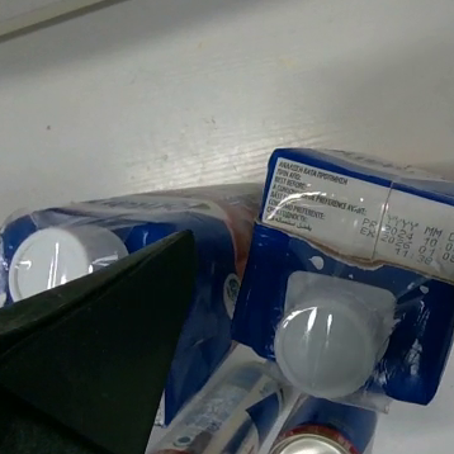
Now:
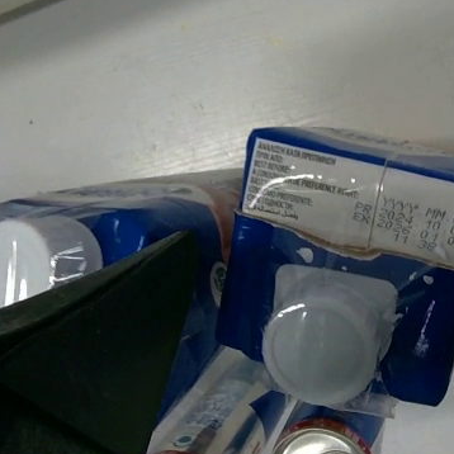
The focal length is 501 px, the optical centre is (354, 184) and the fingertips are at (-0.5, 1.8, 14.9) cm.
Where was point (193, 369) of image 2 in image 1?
[204, 370]
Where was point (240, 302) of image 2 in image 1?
[255, 304]
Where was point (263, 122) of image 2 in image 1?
[271, 139]
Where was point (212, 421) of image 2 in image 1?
[210, 424]
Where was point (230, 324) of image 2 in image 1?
[244, 323]
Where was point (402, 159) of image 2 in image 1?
[406, 182]
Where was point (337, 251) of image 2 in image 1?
[345, 261]
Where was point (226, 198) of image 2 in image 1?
[239, 214]
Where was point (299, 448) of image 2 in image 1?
[293, 453]
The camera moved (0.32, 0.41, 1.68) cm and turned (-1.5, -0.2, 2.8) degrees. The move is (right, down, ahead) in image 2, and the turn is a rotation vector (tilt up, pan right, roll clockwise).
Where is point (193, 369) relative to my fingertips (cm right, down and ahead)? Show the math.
Same point in image 1: (204, 370)
Lens distortion: small
Corrected for the turn = (204, 370) rotated by (1.5, 0.2, -2.8) degrees = (216, 362)
Shift in x = 216 - 193 = 23 px
Pixels from centre = 216 - 354 = -138 px
Depth = (focal length * move right - pixels from centre * move ahead) / shift = (501 * 0.32 - (-138) * 1.68) / 23 = (160.32 - (-231.84)) / 23 = 392.16 / 23 = 17.1 cm
Right of the camera = (x - centre x) * depth / focal length = (193 - 354) * 17.1 / 501 = -5.5 cm
Down from the camera = (y - centre y) * depth / focal length = (369 - 184) * 17.1 / 501 = 6.3 cm
Offset = (right, down, depth) - fingertips = (-5.5, 6.3, 17.1) - (-0.5, 1.8, 14.9) = (-5.0, 4.5, 2.2) cm
Between the fingers? no
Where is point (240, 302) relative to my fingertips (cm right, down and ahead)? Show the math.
Same point in image 1: (255, 304)
Lens distortion: small
Corrected for the turn = (255, 304) rotated by (1.5, 0.2, -2.8) degrees = (263, 295)
Shift in x = 263 - 240 = 23 px
Pixels from centre = 263 - 354 = -91 px
Depth = (focal length * move right - pixels from centre * move ahead) / shift = (501 * 0.32 - (-91) * 1.68) / 23 = (160.32 - (-152.88)) / 23 = 313.2 / 23 = 13.6 cm
Right of the camera = (x - centre x) * depth / focal length = (240 - 354) * 13.6 / 501 = -3.1 cm
Down from the camera = (y - centre y) * depth / focal length = (302 - 184) * 13.6 / 501 = 3.2 cm
Offset = (right, down, depth) - fingertips = (-3.1, 3.2, 13.6) - (-0.5, 1.8, 14.9) = (-2.6, 1.4, -1.3) cm
Between the fingers? maybe
